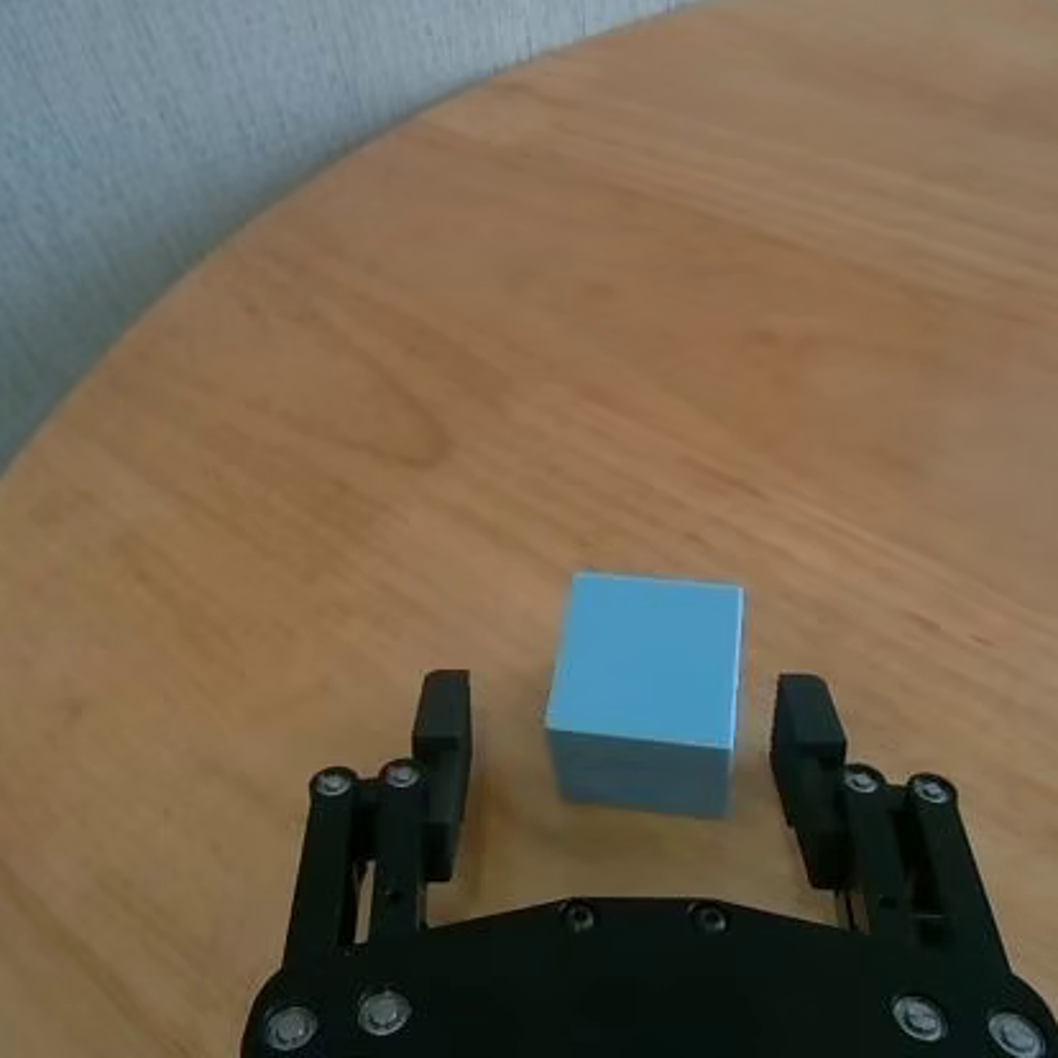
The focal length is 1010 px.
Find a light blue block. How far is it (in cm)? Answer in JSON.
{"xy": [647, 688], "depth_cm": 16.0}
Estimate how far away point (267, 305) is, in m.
0.280
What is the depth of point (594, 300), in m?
0.267
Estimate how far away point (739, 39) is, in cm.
34.6
